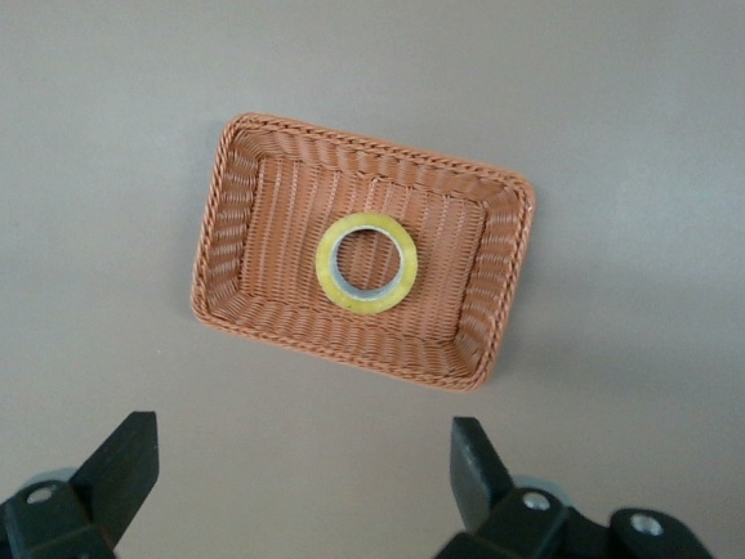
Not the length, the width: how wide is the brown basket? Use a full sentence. The brown basket is roughly 244 mm across.
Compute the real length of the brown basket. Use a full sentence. The longest side of the brown basket is approximately 343 mm.
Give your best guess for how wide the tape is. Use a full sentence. The tape measures 110 mm across.
